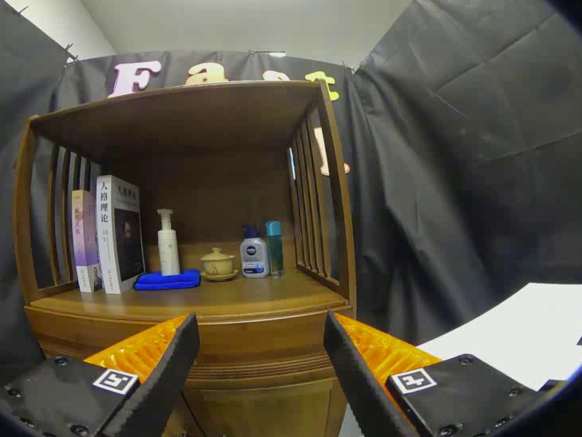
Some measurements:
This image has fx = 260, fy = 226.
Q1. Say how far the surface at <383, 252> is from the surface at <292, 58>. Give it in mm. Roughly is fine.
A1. around 1839 mm

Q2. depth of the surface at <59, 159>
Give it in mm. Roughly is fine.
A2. around 395 mm

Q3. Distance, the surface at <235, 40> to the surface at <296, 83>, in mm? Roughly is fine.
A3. around 2412 mm

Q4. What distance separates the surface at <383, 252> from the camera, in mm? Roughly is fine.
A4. around 1206 mm

